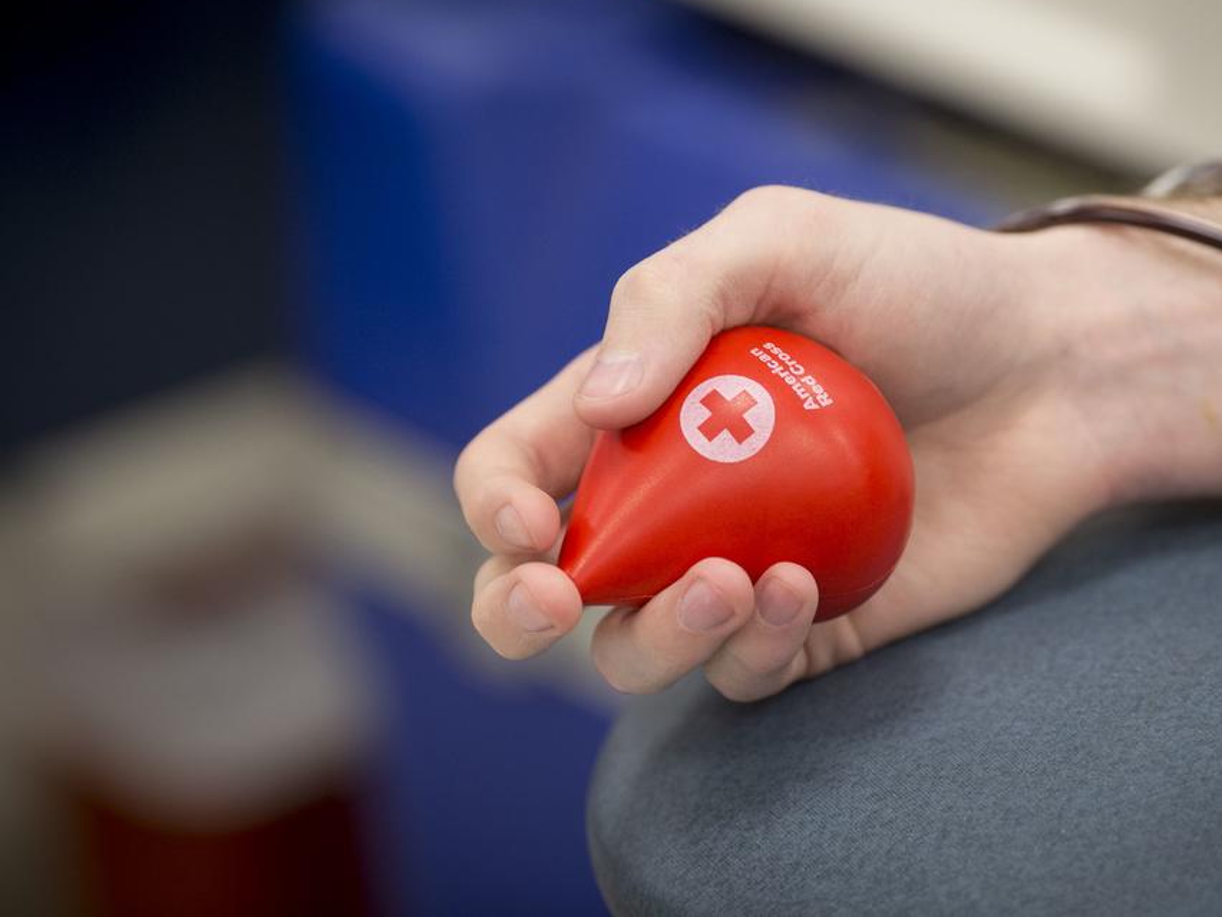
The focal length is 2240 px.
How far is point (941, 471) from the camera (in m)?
0.585
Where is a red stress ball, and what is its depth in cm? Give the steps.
Location: (747, 478)
Opposite edges: (570, 524), (902, 438)
Size in the image = √((902 - 570)² + (524 - 438)²) = 343 px
True size ≈ 7.6 cm
Depth = focal length · true size / size in the image = 2240 · 7.6 / 343 = 49.6 cm
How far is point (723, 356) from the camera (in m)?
0.505
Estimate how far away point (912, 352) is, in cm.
55.5
